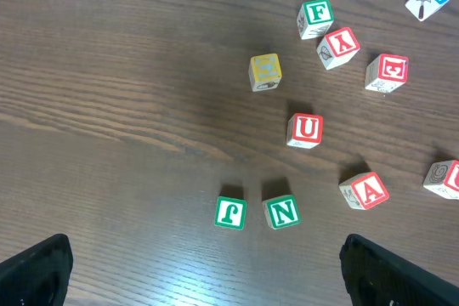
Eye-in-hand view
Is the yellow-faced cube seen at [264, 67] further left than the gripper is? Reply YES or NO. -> NO
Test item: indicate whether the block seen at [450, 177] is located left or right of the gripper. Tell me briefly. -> The block seen at [450, 177]? right.
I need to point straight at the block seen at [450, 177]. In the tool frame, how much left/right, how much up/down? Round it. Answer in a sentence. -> You'd move 25 centimetres right and 7 centimetres down.
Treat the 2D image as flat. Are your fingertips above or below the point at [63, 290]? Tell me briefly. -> In the 2D image, the fingertips are above the point at [63, 290].
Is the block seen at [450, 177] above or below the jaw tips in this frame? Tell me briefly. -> In the frame, the block seen at [450, 177] is above the jaw tips.
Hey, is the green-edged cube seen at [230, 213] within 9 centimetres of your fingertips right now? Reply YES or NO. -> NO
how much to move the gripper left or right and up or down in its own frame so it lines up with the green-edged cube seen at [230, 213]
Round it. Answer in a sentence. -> You'd move 3 centimetres right and 11 centimetres down.
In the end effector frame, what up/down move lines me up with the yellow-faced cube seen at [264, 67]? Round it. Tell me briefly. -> Around 2 centimetres up, I think.
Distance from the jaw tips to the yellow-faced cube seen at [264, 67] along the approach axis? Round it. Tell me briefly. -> 25 centimetres along the approach axis.
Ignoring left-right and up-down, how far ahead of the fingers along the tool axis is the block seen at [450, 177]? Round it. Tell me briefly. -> Estimated 17 centimetres.
